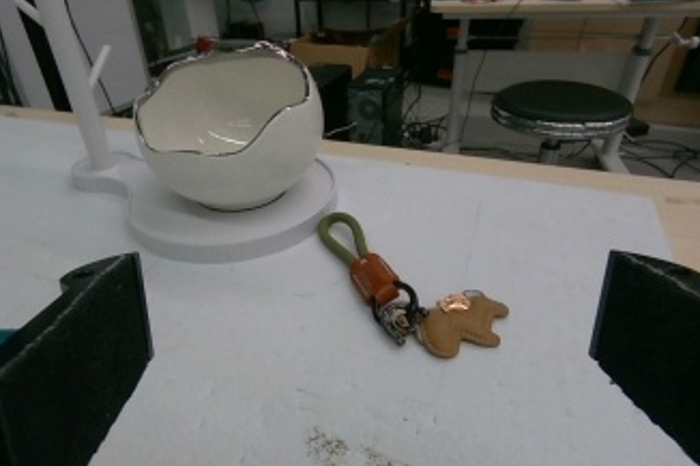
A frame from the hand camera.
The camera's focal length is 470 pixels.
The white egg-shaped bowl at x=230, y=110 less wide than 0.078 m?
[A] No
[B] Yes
[A] No

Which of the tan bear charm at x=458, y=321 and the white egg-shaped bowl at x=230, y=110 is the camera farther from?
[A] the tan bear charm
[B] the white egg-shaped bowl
[B] the white egg-shaped bowl

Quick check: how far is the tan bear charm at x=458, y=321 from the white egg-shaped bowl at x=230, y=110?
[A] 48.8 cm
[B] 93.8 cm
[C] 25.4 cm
[C] 25.4 cm

